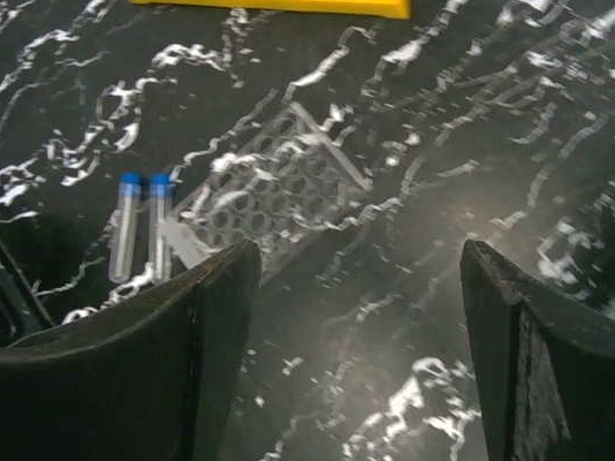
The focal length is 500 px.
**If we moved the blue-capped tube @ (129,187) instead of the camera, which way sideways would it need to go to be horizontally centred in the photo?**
right

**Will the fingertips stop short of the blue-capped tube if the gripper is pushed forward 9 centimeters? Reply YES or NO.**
YES.

